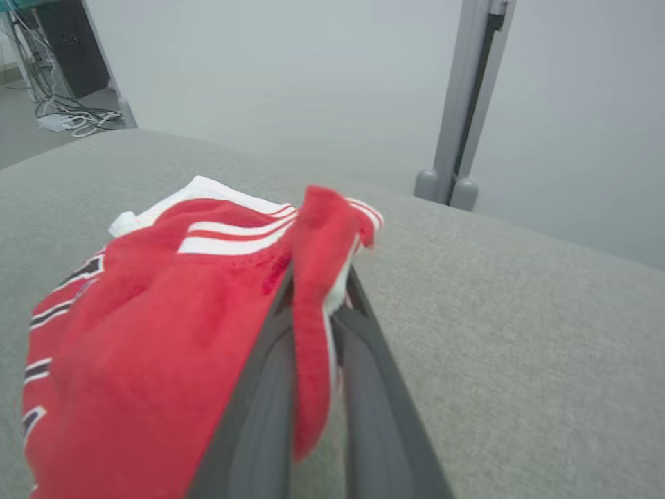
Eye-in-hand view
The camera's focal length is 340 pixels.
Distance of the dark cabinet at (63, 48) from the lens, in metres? Somewhere near 1.601 m.
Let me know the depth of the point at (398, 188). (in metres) Around 0.670 m.
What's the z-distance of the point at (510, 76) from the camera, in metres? The point at (510, 76) sits about 0.464 m away.
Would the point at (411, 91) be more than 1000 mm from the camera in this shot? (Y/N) N
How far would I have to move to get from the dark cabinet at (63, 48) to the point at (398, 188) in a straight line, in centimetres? Roughly 197.3 cm in a straight line.
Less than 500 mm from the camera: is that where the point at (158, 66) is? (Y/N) N
